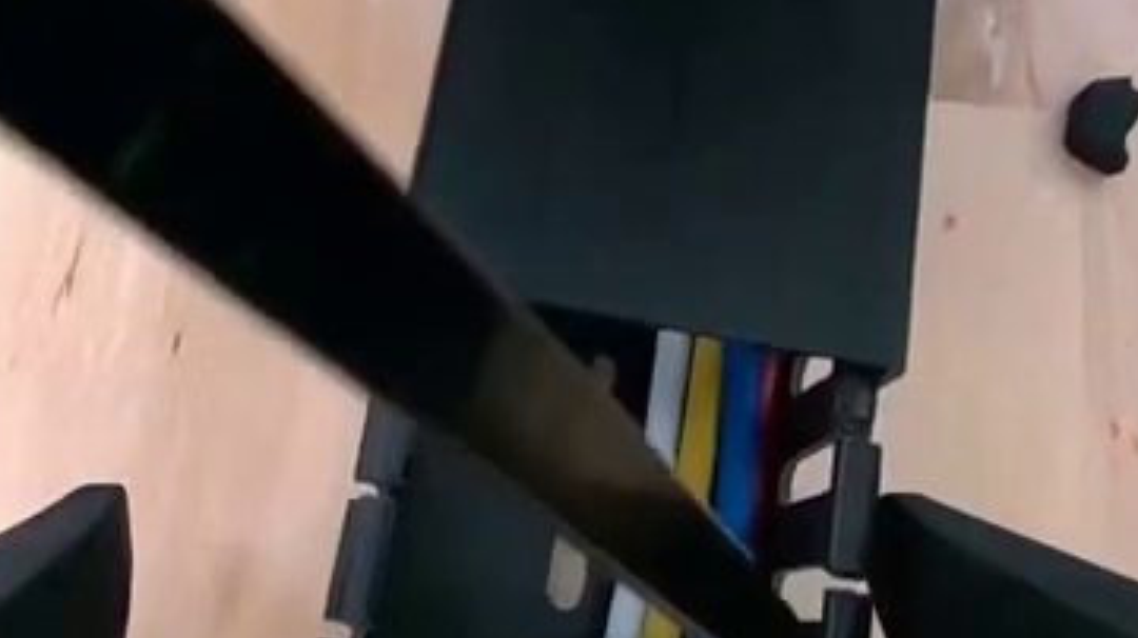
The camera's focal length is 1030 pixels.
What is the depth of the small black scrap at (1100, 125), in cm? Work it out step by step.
True size: about 1.4 cm
Endpoints: (1088, 165), (1116, 78)
Size in pixels = sqrt((1116 - 1088)^2 + (165 - 78)^2) = 91 px
Depth = focal length * true size / size in pixels = 1030 * 1.4 / 91 = 15.8 cm
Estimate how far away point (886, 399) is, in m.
0.15
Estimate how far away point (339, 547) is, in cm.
13.7
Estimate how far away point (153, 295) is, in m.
0.15
